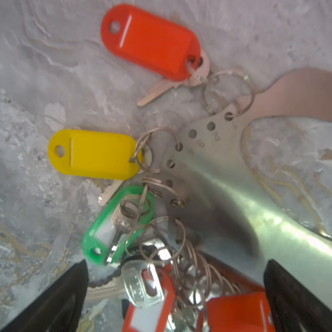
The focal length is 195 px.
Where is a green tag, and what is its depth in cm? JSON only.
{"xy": [103, 228], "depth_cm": 10.5}
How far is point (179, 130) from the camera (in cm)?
10.1
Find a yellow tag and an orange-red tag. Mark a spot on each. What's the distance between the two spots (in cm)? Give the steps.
Yellow tag: pixel (95, 154), depth ~ 9.8 cm
Orange-red tag: pixel (151, 41), depth ~ 9.0 cm
Difference across the image ~ 5.6 cm
Depth difference = 9.8 - 9.0 = 0.8 cm
Distance = sqrt(difference across the image**2 + depth difference**2) = sqrt(5.6**2 + 0.8**2) = 5.7 cm
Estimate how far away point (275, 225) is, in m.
0.10
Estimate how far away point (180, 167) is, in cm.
10.3
